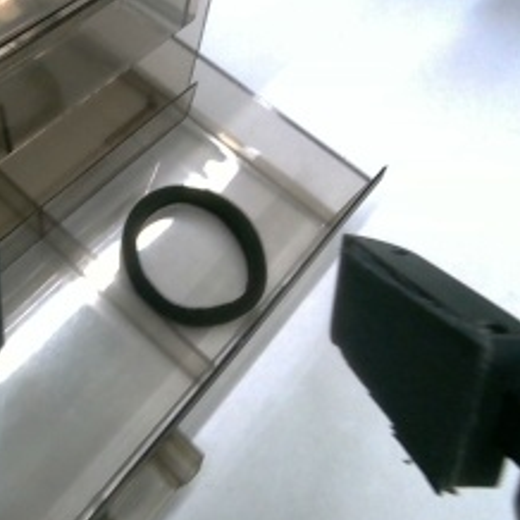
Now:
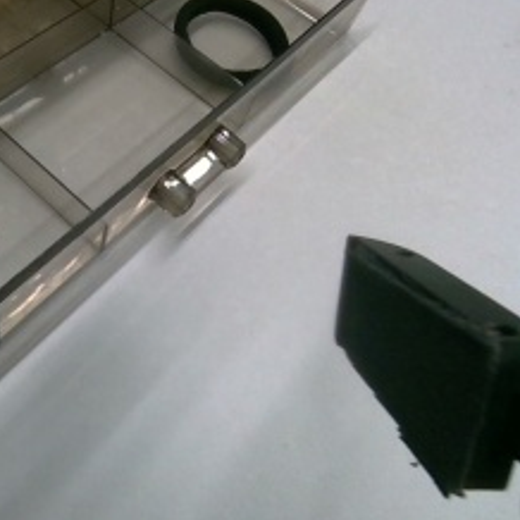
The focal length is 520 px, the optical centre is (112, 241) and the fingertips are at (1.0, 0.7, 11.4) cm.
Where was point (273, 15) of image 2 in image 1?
[248, 217]
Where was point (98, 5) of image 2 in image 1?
[31, 222]
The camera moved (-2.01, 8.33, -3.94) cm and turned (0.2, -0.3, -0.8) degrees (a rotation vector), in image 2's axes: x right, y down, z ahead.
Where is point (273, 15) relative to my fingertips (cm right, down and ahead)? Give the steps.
Same point in image 1: (248, 217)
Lens distortion: small
Corrected for the turn = (248, 217) rotated by (-0.2, 0.3, 0.8) degrees = (251, 221)
Disparity in y = 221 − 15 = 206 px
Pixels from centre = 221 − 241 = -20 px
Depth = (focal length × move down − pixels from centre × move ahead) ÷ disparity = (520 × 8.33 − (-20) × (-3.94)) ÷ 206 = (4331.6 − 78.8) ÷ 206 = 4252.8 ÷ 206 = 20.6 cm
Right of the camera = (x − centre x) × depth ÷ focal length = (273 − 112) × 20.6 ÷ 520 = 6.4 cm
Down from the camera = (y − centre y) × depth ÷ focal length = (15 − 241) × 20.6 ÷ 520 = -9.0 cm
Offset = (right, down, depth) − fingertips = (6.4, -9.0, 20.6) − (1.0, 0.7, 11.4) = (5.4, -9.7, 9.2) cm
Between the fingers? no
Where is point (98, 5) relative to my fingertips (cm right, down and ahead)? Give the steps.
Same point in image 1: (31, 222)
Lens distortion: small
Corrected for the turn = (31, 222) rotated by (-0.2, 0.3, 0.8) degrees = (34, 223)
Disparity in y = 223 − 5 = 218 px
Pixels from centre = 223 − 241 = -18 px
Depth = (focal length × move down − pixels from centre × move ahead) ÷ disparity = (520 × 8.33 − (-18) × (-3.94)) ÷ 218 = (4331.6 − 70.92) ÷ 218 = 4260.68 ÷ 218 = 19.5 cm
Right of the camera = (x − centre x) × depth ÷ focal length = (98 − 112) × 19.5 ÷ 520 = -0.5 cm
Down from the camera = (y − centre y) × depth ÷ focal length = (5 − 241) × 19.5 ÷ 520 = -8.8 cm
Offset = (right, down, depth) − fingertips = (-0.5, -8.8, 19.5) − (1.0, 0.7, 11.4) = (-1.5, -9.5, 8.1) cm
Between the fingers? no
